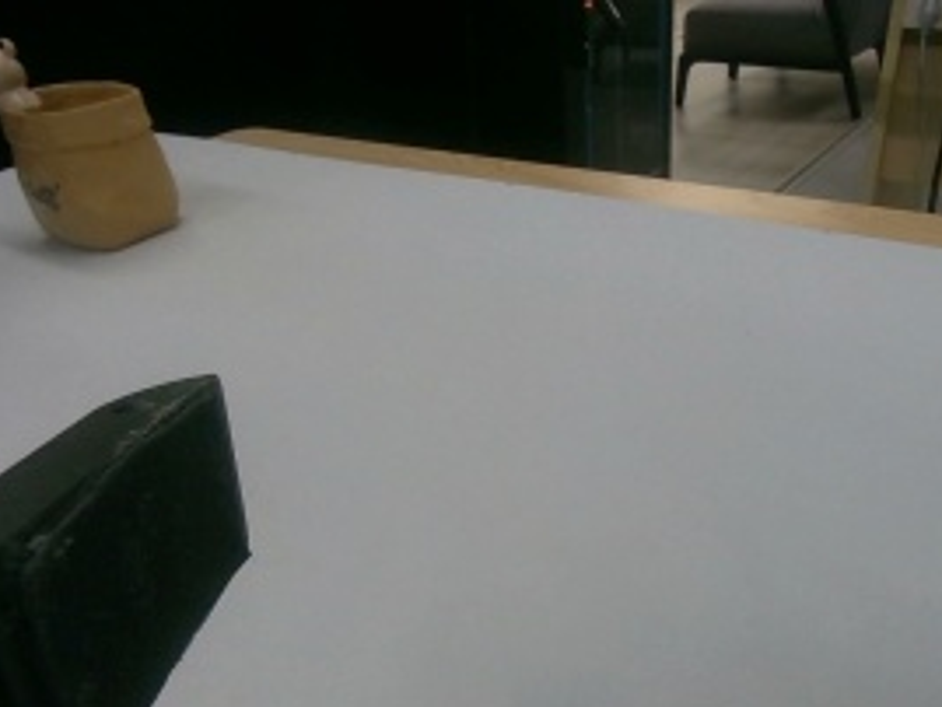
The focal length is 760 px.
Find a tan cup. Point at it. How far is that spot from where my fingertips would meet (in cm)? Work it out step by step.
Where the fingertips would meet: pixel (622, 464), depth ≈ 11.2 cm
Tan cup: pixel (85, 152), depth ≈ 40.2 cm
Forward = object depth - fingertip depth = 40.2 - 11.2 = 29.0 cm
Right of the fingertips ≈ -26.3 cm
Down from the fingertips ≈ -14.9 cm
Total distance = √(forward² + right² + down²) = √(29.0² + (-26.3)² + (-14.9)²) = 41.9 cm
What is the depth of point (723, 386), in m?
0.280
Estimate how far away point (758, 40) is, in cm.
304.8
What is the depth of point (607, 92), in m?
1.737
